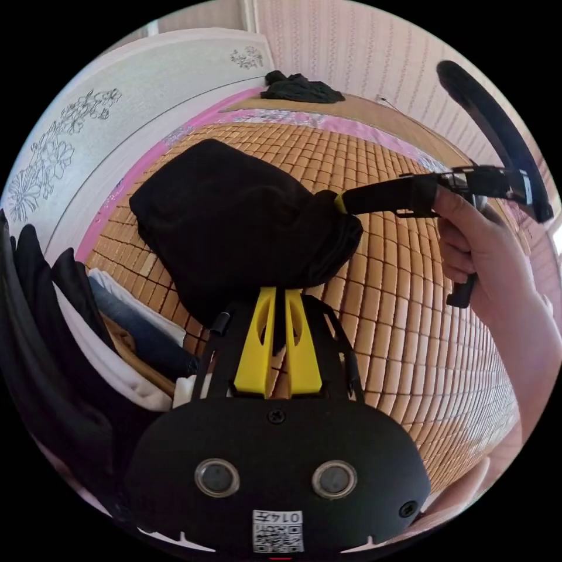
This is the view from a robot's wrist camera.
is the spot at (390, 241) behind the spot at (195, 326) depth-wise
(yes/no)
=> Yes.
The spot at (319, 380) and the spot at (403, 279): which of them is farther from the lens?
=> The spot at (403, 279) lies farther out.
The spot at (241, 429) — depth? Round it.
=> It's 0.04 meters away.
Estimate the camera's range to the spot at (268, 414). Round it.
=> Around 0.05 meters.
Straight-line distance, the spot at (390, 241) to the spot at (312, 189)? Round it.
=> 0.15 meters
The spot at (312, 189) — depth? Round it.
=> Estimated at 0.25 meters.
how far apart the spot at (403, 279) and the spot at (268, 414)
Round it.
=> Around 0.24 meters, point to point.
